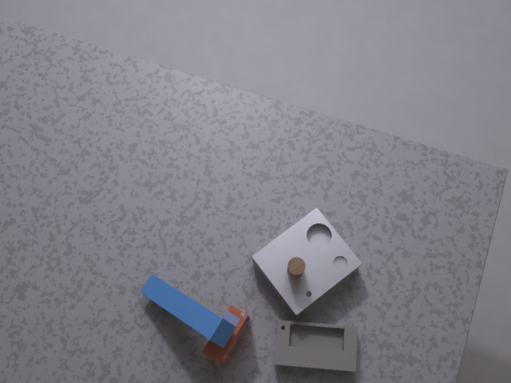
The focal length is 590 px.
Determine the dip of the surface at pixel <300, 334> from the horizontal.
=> 0°
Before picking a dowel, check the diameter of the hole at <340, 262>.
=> 1 inch
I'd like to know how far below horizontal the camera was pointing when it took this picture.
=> 74°
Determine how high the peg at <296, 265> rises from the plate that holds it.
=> 2 inches
